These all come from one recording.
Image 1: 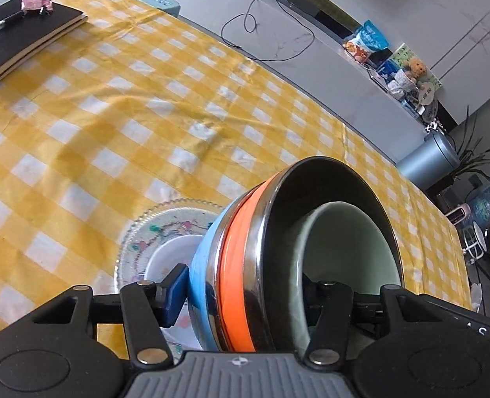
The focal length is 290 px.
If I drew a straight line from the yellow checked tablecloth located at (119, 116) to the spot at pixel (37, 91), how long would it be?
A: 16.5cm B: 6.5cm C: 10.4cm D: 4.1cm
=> C: 10.4cm
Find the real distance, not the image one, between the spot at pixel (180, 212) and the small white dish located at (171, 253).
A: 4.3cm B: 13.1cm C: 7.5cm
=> A: 4.3cm
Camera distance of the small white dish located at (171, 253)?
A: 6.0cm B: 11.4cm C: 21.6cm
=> C: 21.6cm
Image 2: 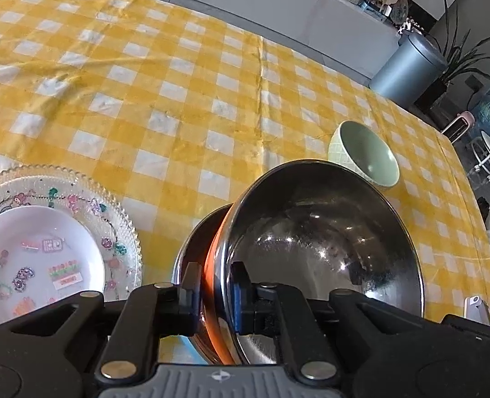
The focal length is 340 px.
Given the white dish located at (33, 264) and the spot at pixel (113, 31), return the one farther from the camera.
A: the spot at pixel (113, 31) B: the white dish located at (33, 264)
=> A: the spot at pixel (113, 31)
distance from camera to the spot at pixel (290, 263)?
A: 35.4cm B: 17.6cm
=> B: 17.6cm
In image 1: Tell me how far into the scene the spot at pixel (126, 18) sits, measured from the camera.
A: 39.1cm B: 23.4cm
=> A: 39.1cm
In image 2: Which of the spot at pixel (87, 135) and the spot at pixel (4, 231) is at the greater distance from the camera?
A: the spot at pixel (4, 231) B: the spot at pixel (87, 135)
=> B: the spot at pixel (87, 135)
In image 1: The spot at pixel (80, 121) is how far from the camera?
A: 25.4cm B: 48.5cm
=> A: 25.4cm
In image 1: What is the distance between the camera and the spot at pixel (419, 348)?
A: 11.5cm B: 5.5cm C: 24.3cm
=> B: 5.5cm
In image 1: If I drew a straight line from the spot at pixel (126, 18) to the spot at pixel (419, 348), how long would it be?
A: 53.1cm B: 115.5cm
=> A: 53.1cm
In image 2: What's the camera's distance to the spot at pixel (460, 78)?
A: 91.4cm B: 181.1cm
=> B: 181.1cm
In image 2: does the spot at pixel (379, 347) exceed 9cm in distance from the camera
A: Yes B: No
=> B: No
